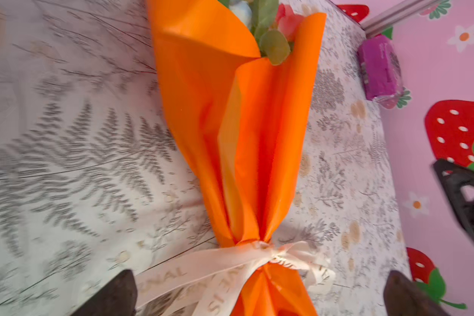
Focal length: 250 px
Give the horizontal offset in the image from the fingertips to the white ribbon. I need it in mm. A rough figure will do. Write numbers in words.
left: thirty-six millimetres
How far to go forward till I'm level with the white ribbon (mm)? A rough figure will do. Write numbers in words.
seventy-two millimetres
